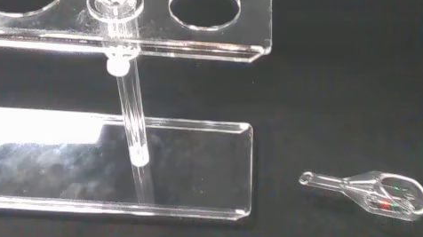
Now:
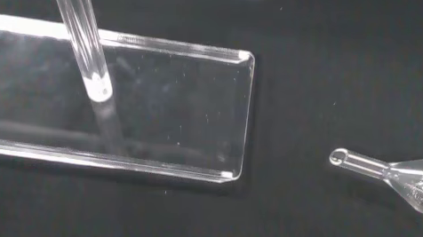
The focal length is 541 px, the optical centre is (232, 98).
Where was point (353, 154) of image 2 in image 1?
[317, 175]
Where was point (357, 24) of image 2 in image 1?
[312, 87]
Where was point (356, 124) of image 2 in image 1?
[319, 156]
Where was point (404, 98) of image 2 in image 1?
[353, 135]
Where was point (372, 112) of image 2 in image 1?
[330, 147]
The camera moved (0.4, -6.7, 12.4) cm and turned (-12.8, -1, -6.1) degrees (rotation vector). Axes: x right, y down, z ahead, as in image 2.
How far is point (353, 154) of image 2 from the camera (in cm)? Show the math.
Same point in image 1: (317, 175)
Lens distortion: small
Corrected for the turn = (317, 175) rotated by (12.8, 1, 6.1) degrees = (324, 63)
Parallax in y = 63 - 154 = -91 px
Pixels from centre = 63 - 98 = -35 px
Depth = (focal length × move down - pixels from centre × move ahead) / parallax = (541 × (-6.7) - (-35) × 12.4) / (-91) = (-3624.7 - (-434)) / (-91) = -3190.7 / (-91) = 35.1 cm
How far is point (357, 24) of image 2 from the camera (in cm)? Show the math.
Same point in image 1: (312, 87)
Lens distortion: small
Corrected for the turn = (312, 87) rotated by (12.8, 1, 6.1) degrees = (331, -27)
Parallax in y = -27 - 24 = -51 px
Pixels from centre = -27 - 98 = -125 px
Depth = (focal length × move down - pixels from centre × move ahead) / parallax = (541 × (-6.7) - (-125) × 12.4) / (-51) = (-3624.7 - (-1550)) / (-51) = -2074.7 / (-51) = 40.7 cm
